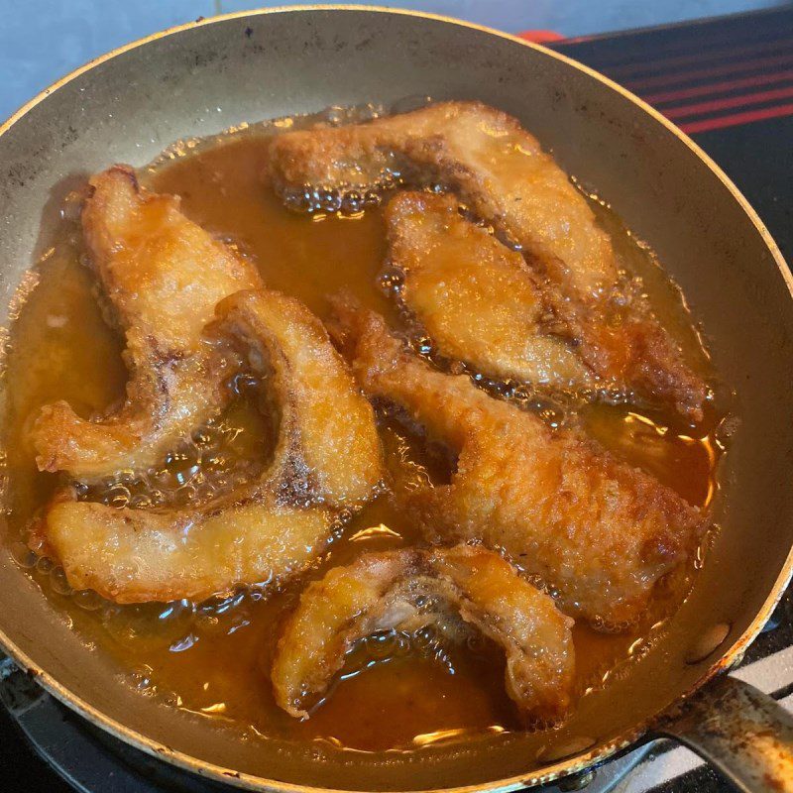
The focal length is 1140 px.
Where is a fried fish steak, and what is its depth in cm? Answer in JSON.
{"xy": [513, 212], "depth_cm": 32.6}
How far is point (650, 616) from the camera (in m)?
0.277
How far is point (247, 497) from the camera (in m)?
0.273
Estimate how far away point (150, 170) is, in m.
0.339
